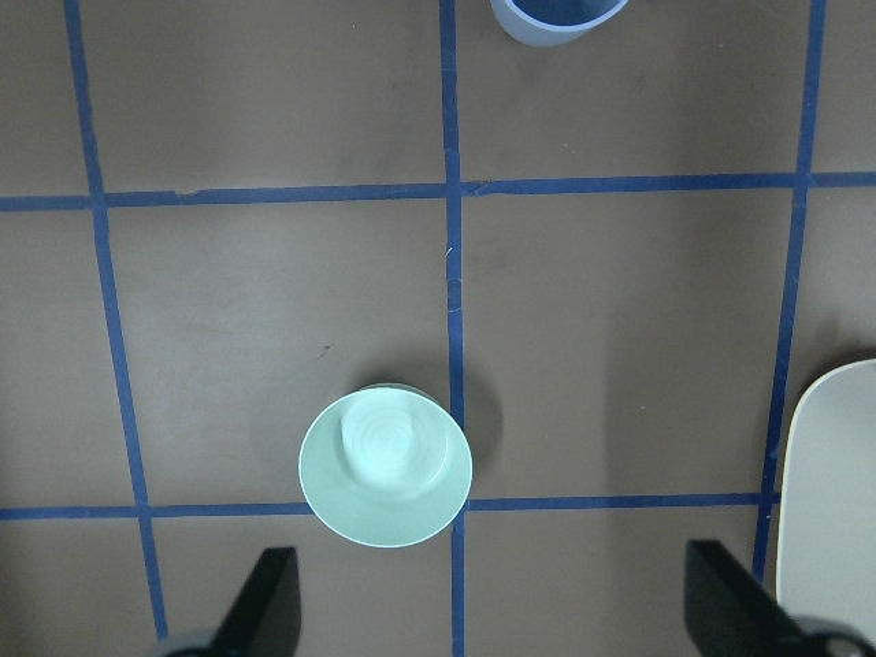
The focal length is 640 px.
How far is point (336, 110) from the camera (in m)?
0.419
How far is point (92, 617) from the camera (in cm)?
51.6
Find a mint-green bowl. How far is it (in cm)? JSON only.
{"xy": [386, 467], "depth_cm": 48.0}
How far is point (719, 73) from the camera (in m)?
0.412
